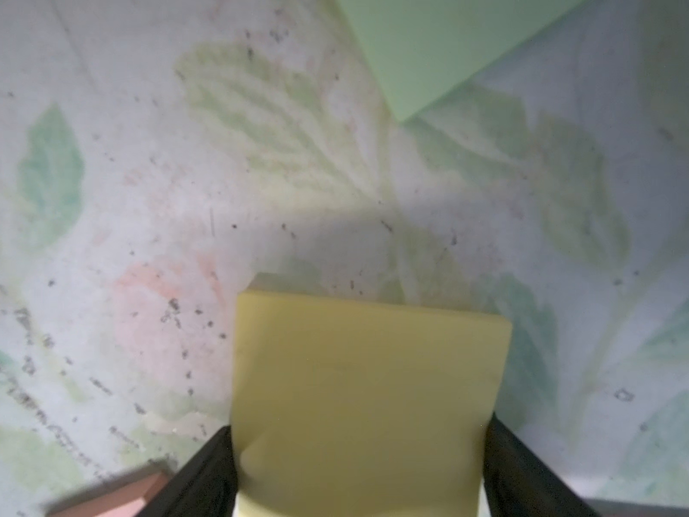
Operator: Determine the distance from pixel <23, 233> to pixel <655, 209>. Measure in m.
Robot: ~0.177 meters
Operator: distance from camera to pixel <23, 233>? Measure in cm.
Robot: ~8.6 centimeters
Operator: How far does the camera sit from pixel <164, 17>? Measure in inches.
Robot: ~2.9 inches
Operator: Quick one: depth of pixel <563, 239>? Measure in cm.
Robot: ~8.0 centimeters
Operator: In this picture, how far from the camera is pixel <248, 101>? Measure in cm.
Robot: ~7.7 centimeters
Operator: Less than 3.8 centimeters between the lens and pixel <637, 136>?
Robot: nope
